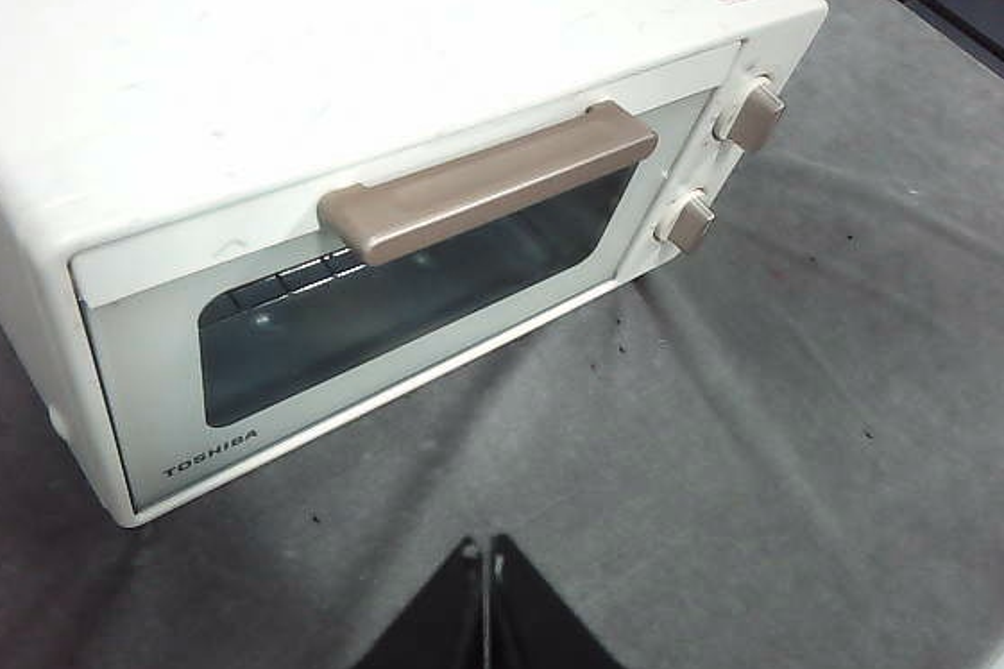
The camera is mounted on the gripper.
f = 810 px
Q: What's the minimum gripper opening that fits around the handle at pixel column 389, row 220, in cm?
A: about 2.5 cm
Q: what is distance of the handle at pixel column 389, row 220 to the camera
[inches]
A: about 10.3 in
